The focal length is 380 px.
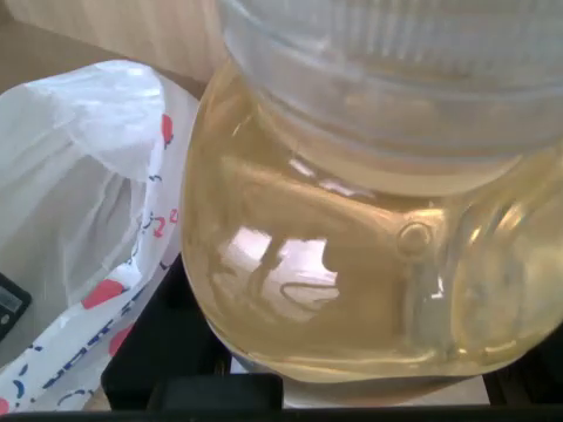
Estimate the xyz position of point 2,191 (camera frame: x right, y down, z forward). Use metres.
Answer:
(-0.230, -0.016, 0.335)

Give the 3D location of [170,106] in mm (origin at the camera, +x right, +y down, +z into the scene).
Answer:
(-87, -83, 312)

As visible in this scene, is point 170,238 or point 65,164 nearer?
point 170,238

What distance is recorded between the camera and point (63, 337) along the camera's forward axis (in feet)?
0.78

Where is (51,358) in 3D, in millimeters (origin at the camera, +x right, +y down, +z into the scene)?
(-136, 87, 237)

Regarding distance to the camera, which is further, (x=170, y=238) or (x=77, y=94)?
(x=77, y=94)

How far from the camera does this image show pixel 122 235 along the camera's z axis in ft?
1.28

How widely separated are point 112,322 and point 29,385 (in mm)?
53

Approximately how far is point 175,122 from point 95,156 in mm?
142

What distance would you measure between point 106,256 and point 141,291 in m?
0.13

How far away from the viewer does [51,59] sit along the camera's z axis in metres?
0.60

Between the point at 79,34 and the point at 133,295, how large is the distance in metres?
0.51

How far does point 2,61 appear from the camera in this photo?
1.973 feet

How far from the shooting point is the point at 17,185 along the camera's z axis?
13.57 inches

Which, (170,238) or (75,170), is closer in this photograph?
(170,238)

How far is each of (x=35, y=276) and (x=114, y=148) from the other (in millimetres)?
137

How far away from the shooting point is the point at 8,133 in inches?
13.24

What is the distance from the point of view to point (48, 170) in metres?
0.37

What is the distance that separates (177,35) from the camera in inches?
19.94

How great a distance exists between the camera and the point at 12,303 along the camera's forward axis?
32.6 centimetres

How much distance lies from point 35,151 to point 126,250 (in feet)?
0.38
